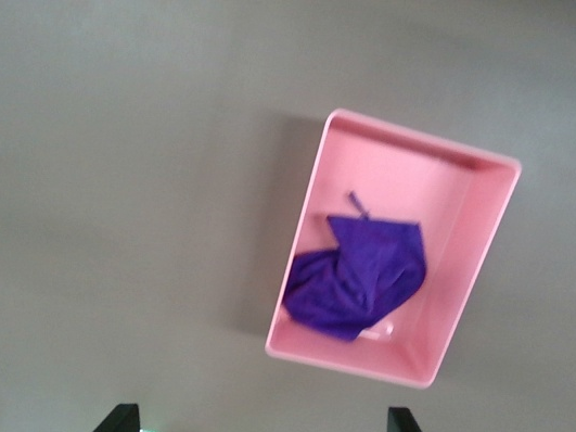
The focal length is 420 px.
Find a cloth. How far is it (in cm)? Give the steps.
Pixel: (360, 276)
Endpoints: (310, 328), (399, 221)
Span in pixels = √((399 - 310)² + (328 - 221)²) = 139 px
True span ≈ 20.6 cm
Depth = focal length · true span / span in pixels = 420 · 20.6 / 139 = 62.2 cm
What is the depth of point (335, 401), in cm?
71.0
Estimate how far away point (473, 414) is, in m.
0.72
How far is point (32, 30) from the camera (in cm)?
52.8
